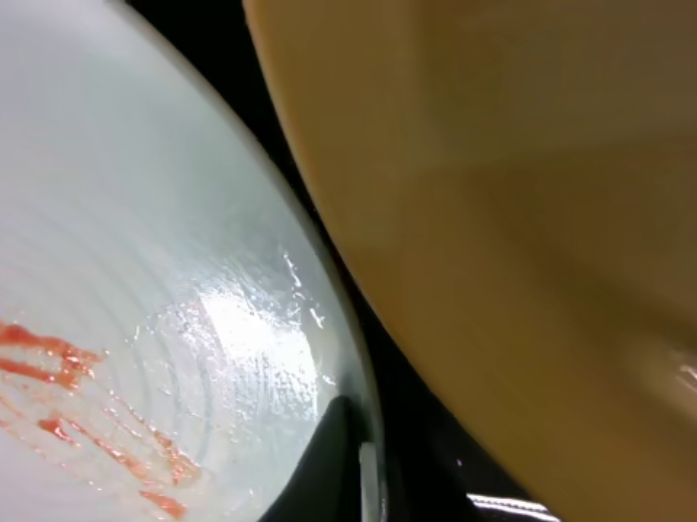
camera range to the spot at (54, 482): 11.8cm
camera range to the spot at (462, 80): 6.7cm
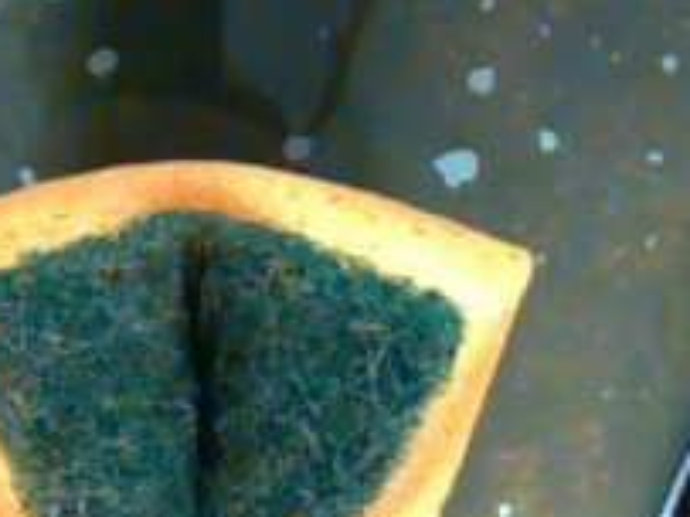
camera range to the spot at (45, 35): 15.7cm
camera range to the spot at (32, 273): 9.3cm
